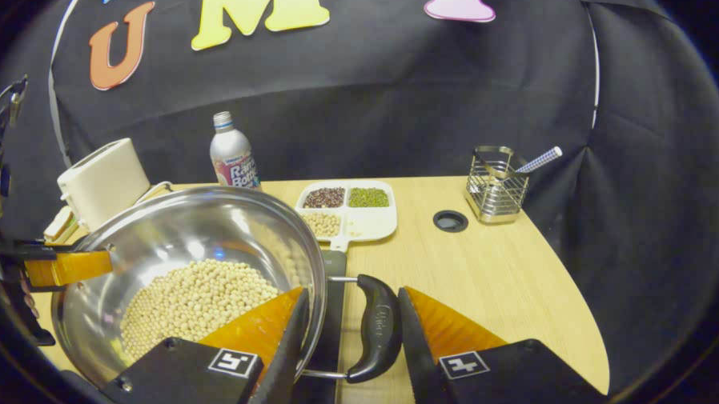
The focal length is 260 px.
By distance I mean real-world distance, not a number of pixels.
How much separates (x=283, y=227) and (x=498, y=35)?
24.66 inches

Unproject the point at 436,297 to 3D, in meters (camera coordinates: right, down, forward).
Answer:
(0.085, 0.119, 0.256)

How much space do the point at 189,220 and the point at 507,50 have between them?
2.285 feet

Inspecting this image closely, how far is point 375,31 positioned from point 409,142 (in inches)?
11.90

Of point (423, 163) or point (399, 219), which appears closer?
point (399, 219)

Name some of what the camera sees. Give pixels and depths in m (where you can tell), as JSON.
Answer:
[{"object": "pot", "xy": [190, 275], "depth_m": 0.195}, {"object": "wire holder", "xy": [496, 174]}]

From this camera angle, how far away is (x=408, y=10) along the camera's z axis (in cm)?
39.7

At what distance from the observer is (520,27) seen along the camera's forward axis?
0.376 m

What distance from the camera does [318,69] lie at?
19.19 inches

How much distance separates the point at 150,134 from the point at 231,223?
0.655 metres

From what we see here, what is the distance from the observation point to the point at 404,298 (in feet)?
0.407

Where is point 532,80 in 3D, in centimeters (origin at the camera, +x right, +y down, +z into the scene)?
(42.7, -33.0, 45.1)

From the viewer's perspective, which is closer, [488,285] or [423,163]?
[488,285]

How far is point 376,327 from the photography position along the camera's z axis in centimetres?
10.6

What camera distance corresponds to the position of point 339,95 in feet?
1.709

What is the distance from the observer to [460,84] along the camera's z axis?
48.8cm

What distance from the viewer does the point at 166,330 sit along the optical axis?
138 millimetres

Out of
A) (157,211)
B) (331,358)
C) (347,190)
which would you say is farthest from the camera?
(347,190)
